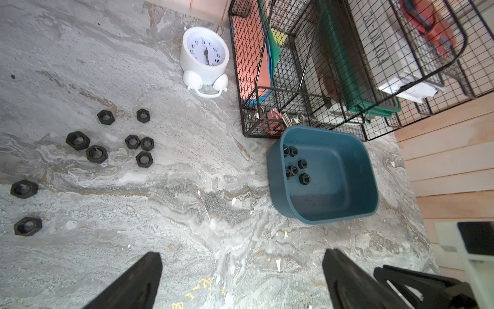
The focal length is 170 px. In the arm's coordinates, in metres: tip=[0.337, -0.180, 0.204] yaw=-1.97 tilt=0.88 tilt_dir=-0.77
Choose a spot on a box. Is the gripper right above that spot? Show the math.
Box: pixel (334, 171)
Where the gripper would land: (191, 234)
Gap right in the picture ≈ 0.318 m
Gap up in the picture ≈ 0.123 m
Picture right, in the arm's axes = (cos(yaw), sin(yaw)) = (cos(-1.97), sin(-1.97)) = (-0.389, -0.921)
Picture up, in the arm's axes = (-sin(yaw), cos(yaw)) = (0.921, -0.389)
Move = gap right · picture right + gap up · picture up = 0.318 · (-0.389, -0.921) + 0.123 · (0.921, -0.389) = (-0.010, -0.341) m
Goal = tip + move = (0.337, -0.180) + (-0.010, -0.341) = (0.327, -0.521) m
Length of the move = √((-0.010)² + (-0.341)²) = 0.341 m
Lined up (within 0.02 m)? 0.341 ≥ 0.02, so no
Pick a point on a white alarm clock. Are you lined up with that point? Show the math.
White alarm clock: pixel (204, 57)
Where the gripper would land: (191, 234)
Gap right in the picture ≈ -0.008 m (measured in the arm's xy plane; from this camera angle, the point appears right of the landing spot)
Gap up in the picture ≈ 0.285 m
Picture right, in the arm's axes = (cos(yaw), sin(yaw)) = (cos(-1.97), sin(-1.97)) = (-0.389, -0.921)
Picture up, in the arm's axes = (-sin(yaw), cos(yaw)) = (0.921, -0.389)
Move = gap right · picture right + gap up · picture up = -0.008 · (-0.389, -0.921) + 0.285 · (0.921, -0.389) = (0.266, -0.103) m
Goal = tip + move = (0.337, -0.180) + (0.266, -0.103) = (0.603, -0.283) m
Length of the move = √(0.266² + (-0.103)²) = 0.285 m
Lined up (within 0.02 m)? 0.285 ≥ 0.02, so no
